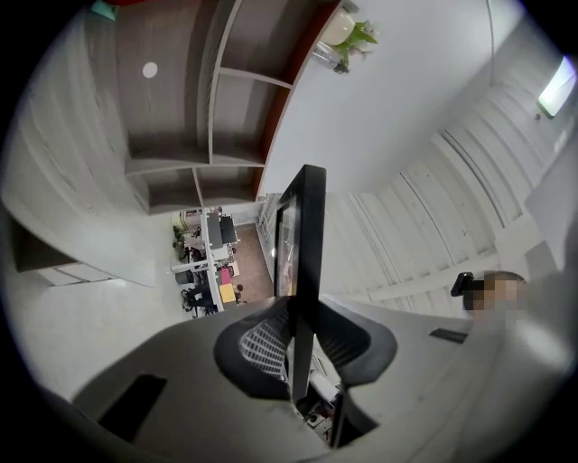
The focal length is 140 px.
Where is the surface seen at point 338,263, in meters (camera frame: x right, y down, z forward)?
(0.858, 0.618, 2.410)

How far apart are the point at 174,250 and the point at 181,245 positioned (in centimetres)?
26.8

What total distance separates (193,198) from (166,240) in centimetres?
216.7

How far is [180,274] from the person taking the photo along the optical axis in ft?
6.504

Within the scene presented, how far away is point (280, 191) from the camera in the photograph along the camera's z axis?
0.917 metres

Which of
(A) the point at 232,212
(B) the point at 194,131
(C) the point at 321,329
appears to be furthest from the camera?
(A) the point at 232,212

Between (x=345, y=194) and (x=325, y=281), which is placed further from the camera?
(x=325, y=281)

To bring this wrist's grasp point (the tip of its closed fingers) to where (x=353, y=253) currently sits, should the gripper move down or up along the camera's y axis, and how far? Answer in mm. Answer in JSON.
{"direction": "down", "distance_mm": 326}

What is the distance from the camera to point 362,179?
1138mm

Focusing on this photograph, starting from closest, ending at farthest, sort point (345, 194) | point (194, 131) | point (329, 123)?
point (194, 131) < point (329, 123) < point (345, 194)

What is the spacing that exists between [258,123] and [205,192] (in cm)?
42.8

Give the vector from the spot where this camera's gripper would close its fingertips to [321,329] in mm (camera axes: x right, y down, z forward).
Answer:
(16, 25, -18)

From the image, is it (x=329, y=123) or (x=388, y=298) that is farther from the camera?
(x=388, y=298)

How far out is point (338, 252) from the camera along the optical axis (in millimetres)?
2380

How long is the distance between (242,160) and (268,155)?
104 millimetres

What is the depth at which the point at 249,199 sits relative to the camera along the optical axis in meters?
0.714

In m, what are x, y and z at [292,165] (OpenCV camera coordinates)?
(0.001, -0.372, 0.730)

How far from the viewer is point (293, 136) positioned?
0.554 metres

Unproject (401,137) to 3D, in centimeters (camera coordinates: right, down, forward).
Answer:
(79.8, -68.2, 71.3)

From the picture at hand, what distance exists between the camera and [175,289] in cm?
179.5

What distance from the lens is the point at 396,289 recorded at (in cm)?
139.2

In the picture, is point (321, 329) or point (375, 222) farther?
point (375, 222)

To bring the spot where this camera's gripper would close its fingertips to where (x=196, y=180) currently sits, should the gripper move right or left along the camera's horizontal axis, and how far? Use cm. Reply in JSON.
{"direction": "left", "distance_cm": 36.4}

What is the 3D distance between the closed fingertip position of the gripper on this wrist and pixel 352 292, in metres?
2.540

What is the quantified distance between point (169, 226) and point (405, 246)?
3777mm

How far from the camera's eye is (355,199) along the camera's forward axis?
1891 mm

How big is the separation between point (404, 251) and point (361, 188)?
948mm
